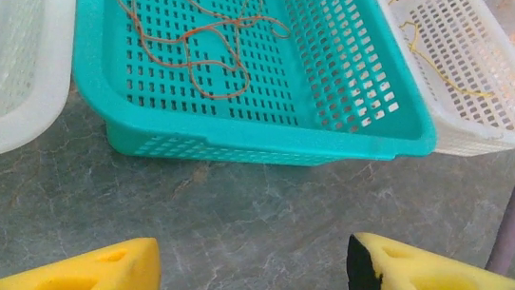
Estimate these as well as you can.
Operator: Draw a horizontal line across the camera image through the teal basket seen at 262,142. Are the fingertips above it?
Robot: no
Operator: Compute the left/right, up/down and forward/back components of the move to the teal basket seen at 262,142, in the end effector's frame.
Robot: right 5 mm, down 28 mm and forward 105 mm
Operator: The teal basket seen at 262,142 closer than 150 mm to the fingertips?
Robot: yes
